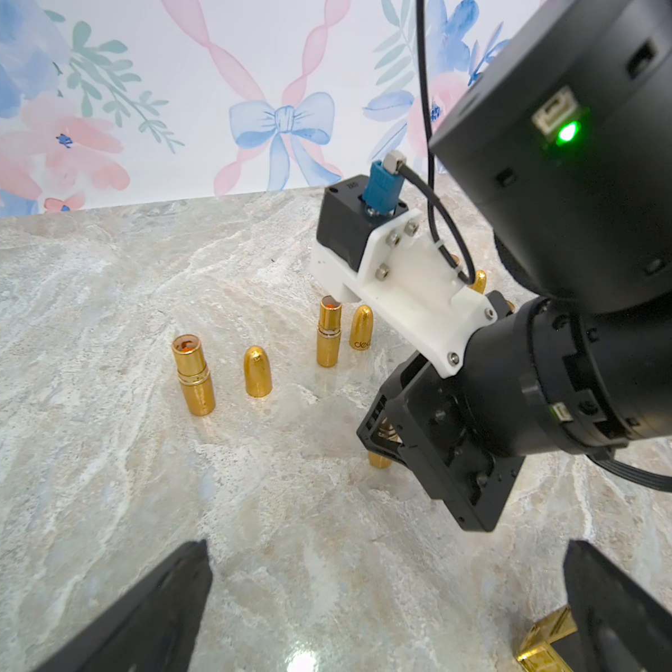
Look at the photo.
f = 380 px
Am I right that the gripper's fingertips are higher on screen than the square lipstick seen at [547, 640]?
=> Yes
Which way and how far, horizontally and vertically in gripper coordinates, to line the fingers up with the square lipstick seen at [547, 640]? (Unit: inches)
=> Right: 3.0 inches; down: 4.5 inches
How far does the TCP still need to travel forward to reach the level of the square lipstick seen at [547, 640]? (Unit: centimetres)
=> Approximately 3.8 centimetres
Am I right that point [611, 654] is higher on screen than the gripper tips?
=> No
